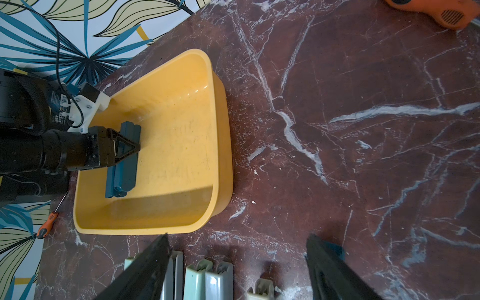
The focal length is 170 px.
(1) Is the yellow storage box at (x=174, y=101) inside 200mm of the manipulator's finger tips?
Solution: No.
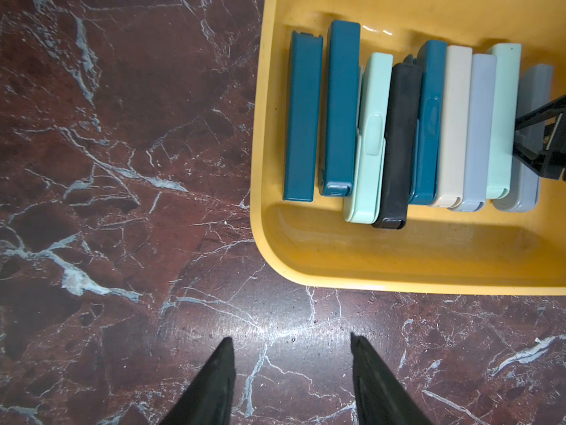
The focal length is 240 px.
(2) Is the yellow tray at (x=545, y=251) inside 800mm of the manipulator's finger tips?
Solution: Yes.
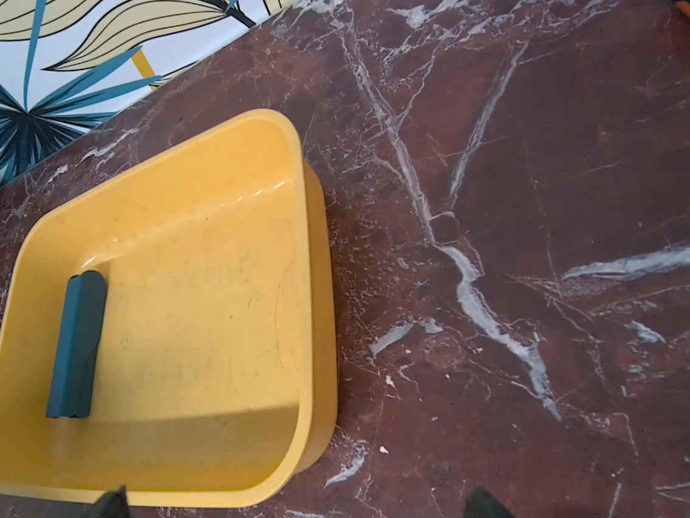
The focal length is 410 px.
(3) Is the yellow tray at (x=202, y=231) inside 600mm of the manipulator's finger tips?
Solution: Yes.
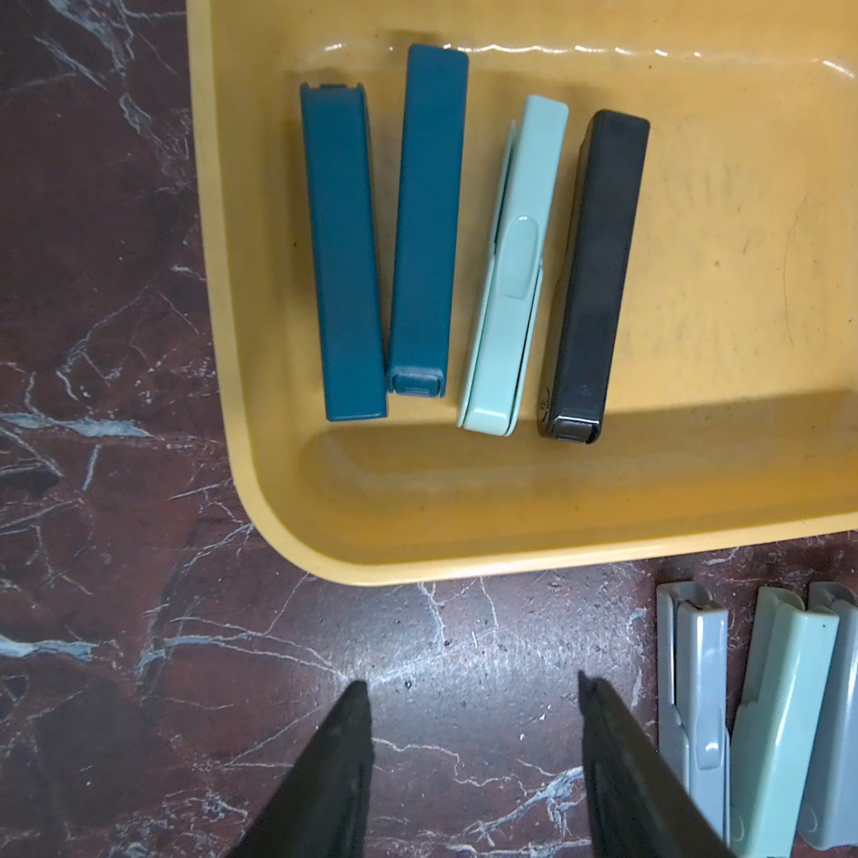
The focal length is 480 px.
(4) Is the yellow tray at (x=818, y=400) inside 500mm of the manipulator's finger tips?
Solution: Yes.
